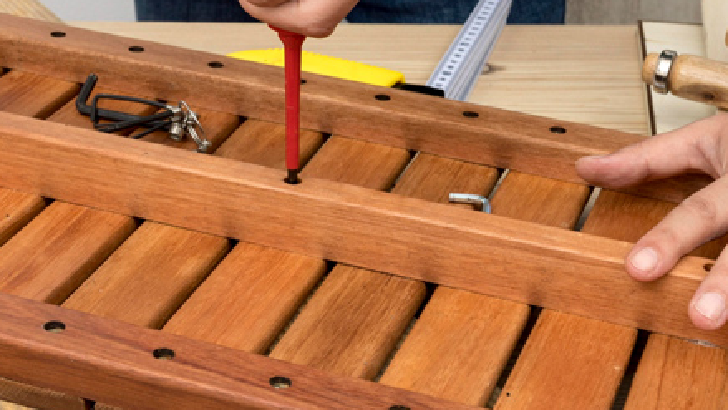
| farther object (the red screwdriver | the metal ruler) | The metal ruler. |
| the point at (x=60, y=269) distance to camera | 987 mm. |
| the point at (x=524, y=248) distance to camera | 960 mm. |
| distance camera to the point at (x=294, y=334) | 943 mm. |
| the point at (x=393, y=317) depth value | 958 mm. |
